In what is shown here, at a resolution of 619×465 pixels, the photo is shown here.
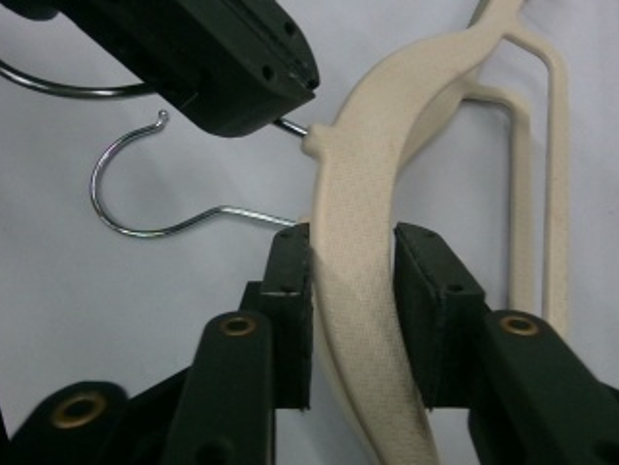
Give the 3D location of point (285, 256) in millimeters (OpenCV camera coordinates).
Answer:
(-4, 5, 80)

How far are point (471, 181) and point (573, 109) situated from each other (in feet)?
0.192

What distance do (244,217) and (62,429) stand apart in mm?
98

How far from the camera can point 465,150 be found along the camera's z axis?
156 millimetres

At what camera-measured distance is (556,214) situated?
144 millimetres

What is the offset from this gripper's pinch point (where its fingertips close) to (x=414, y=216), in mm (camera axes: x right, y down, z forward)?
(25, -12, 32)

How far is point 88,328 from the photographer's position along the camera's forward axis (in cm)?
12.8

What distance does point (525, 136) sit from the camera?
0.157 metres

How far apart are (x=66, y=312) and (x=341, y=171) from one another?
0.097 m

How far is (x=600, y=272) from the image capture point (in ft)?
0.439

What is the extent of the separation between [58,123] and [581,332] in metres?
0.198

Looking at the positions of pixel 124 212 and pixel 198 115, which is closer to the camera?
pixel 198 115

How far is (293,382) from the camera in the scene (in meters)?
0.071

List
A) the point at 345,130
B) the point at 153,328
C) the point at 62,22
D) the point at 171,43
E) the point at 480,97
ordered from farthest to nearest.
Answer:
the point at 62,22 → the point at 480,97 → the point at 153,328 → the point at 345,130 → the point at 171,43

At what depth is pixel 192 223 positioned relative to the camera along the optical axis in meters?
0.143

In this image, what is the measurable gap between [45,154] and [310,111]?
101 millimetres

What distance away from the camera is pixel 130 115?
16.5 cm

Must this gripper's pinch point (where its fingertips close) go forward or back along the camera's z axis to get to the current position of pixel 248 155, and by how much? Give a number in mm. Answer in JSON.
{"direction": "forward", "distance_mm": 44}

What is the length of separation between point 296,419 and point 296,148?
93 mm

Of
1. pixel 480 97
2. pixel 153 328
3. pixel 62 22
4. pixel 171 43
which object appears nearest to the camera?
pixel 171 43

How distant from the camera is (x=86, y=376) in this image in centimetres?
12.1

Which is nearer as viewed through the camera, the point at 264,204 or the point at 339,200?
the point at 339,200

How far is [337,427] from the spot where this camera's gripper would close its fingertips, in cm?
4.7

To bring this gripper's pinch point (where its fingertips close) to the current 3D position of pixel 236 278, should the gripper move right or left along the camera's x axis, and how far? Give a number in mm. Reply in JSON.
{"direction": "left", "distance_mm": 34}

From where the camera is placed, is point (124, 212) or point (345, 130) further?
point (124, 212)

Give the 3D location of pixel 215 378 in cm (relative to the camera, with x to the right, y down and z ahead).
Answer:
(-1.2, 1.9, 5.4)

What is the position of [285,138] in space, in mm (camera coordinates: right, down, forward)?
(-9, -36, 159)
